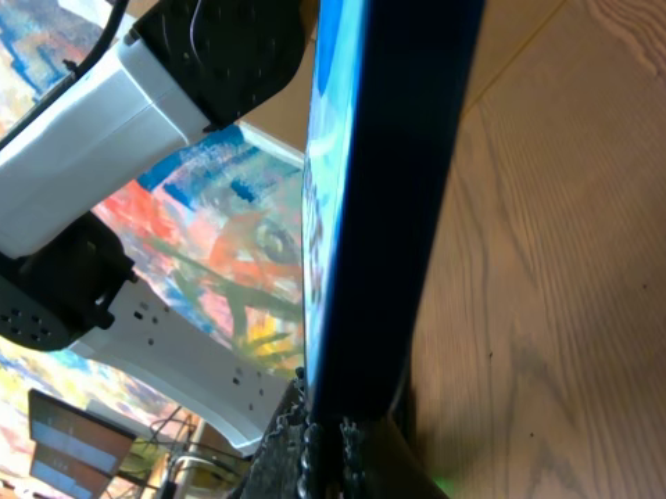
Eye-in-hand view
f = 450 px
[request] How far is the spot at column 53, row 135 from me, looking through this camera?
[reply] Roughly 227mm.
[request] The spot at column 139, row 203 — depth?
[reply] About 1074mm from the camera.
[request] Say how far the spot at column 139, row 203 is from the spot at column 600, row 75.
[reply] About 958mm apart.
[request] depth of the spot at column 600, row 75
[reply] 503mm or so.
[request] Along the viewing direction, how far away is the spot at column 118, row 424?
[reply] The camera is 1675mm from the spot at column 118, row 424.
[request] Could you estimate how far the spot at column 97, row 424 is from the camera?
[reply] Close to 1626mm.
[request] The spot at column 423, row 429 nearer to the lens than the spot at column 114, row 347?
[reply] No.
